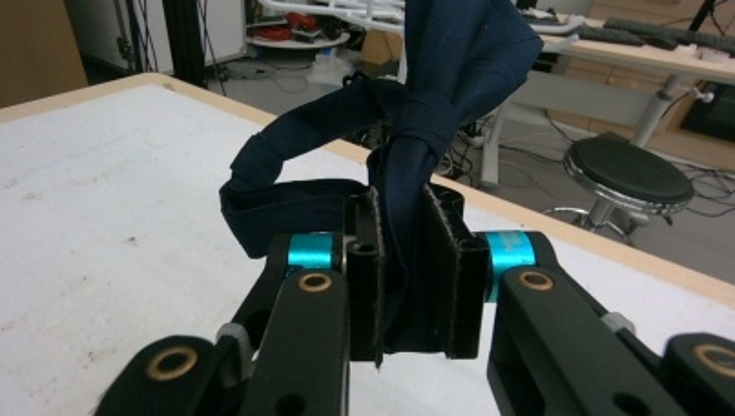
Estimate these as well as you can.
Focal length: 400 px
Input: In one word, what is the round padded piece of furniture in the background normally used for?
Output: Sitting
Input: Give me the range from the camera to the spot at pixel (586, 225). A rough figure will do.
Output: roughly 1.3 m
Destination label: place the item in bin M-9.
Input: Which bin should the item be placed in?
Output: Bin M-9
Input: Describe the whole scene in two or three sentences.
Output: A black robotic gripper with bright blue parts holds a dark navy fabric strap above a white-topped table with a wooden edge. Behind it is a cluttered room with cables on the floor, a round stool and a desk.
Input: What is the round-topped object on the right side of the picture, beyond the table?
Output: A black stool
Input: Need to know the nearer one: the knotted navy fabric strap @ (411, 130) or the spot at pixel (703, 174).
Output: the knotted navy fabric strap @ (411, 130)
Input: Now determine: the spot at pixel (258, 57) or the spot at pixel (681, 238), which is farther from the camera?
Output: the spot at pixel (258, 57)
